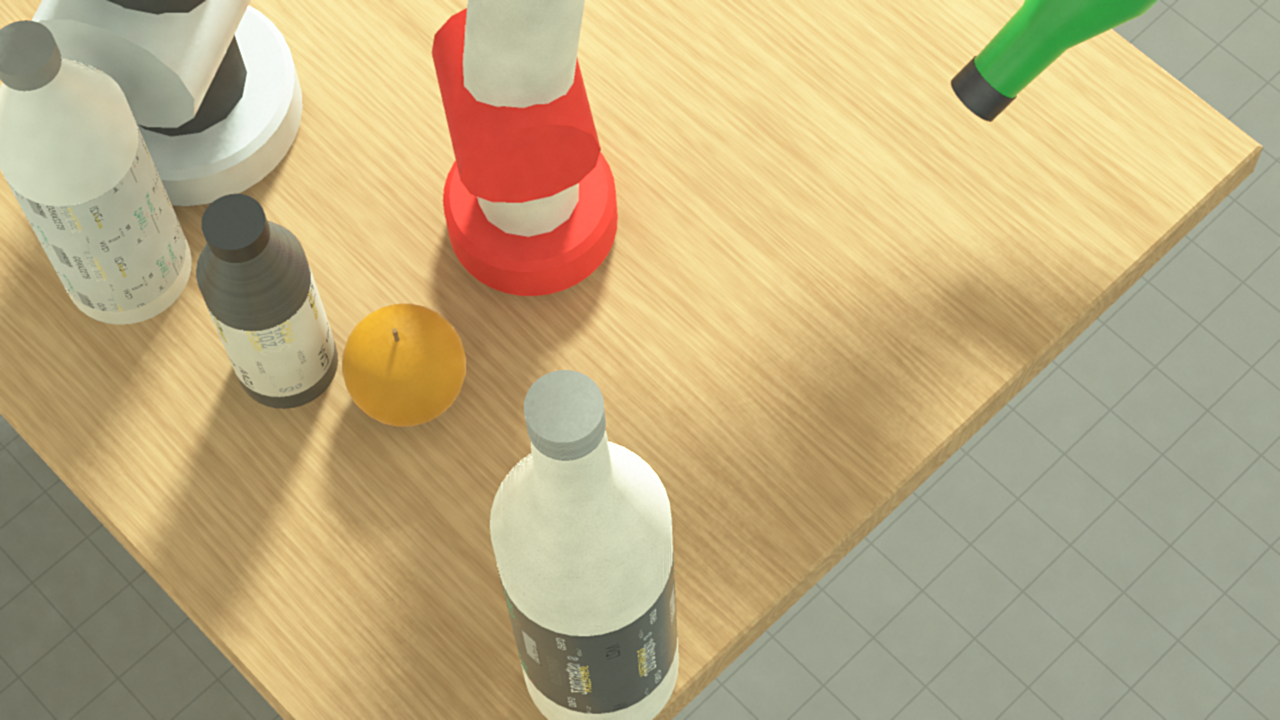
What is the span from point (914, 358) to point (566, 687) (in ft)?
0.90

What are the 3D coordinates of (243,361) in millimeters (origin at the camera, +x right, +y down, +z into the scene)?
(-198, 1, 1163)

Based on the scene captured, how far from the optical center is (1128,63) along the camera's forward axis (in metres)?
1.28

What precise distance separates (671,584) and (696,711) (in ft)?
2.64

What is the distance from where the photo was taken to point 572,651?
1010 mm

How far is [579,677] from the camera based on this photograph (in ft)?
3.42

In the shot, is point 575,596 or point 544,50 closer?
point 575,596

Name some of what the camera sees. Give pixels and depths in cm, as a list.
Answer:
- bottle [87, 181]: 110.6 cm

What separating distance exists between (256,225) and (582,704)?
0.27 m

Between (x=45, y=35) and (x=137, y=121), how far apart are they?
0.14m

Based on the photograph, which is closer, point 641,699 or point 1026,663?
point 641,699

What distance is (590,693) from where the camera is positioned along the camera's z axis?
3.484 feet

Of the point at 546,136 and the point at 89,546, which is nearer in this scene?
the point at 546,136

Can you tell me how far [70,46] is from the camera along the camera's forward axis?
1153 mm

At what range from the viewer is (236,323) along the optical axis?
1122 millimetres

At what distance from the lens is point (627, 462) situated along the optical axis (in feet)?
3.12

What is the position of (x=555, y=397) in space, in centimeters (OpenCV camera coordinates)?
(-3.2, 1.4, 87.3)

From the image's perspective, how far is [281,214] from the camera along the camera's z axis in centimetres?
125.9
